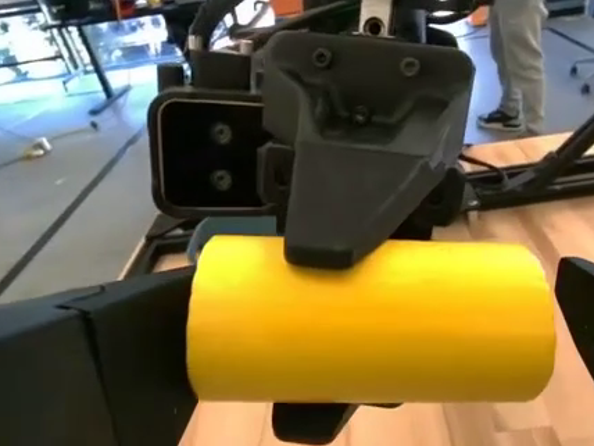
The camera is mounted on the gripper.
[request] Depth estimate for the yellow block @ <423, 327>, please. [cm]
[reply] 7.4 centimeters
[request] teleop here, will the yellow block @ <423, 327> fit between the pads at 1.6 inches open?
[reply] Yes
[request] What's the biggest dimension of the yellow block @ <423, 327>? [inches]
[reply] 2.4 inches
